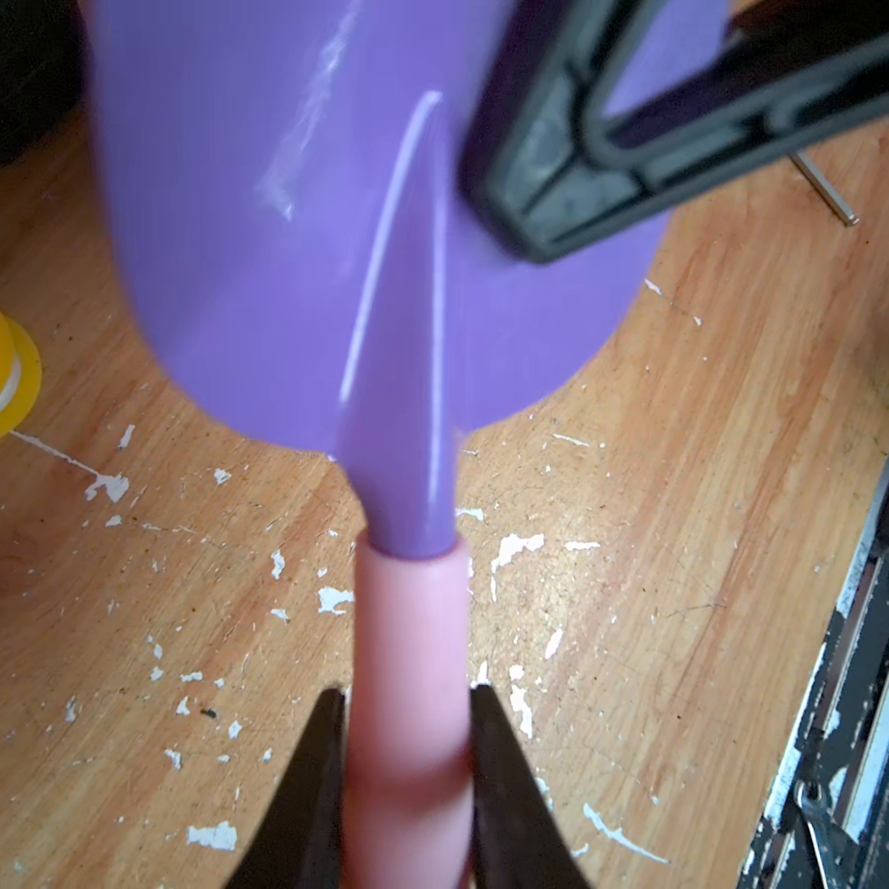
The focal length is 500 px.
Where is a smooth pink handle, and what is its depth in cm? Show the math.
Pixel: (407, 807)
Opposite edges: (350, 711), (469, 714)
Apparent span = √((469 - 350)² + (714 - 711)²) = 119 px
Physical span ≈ 1.8 cm
Distance = focal length · physical span / apparent span = 500 · 1.8 / 119 = 7.6 cm
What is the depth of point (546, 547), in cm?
25.1
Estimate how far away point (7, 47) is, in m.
0.186
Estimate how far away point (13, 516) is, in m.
0.202
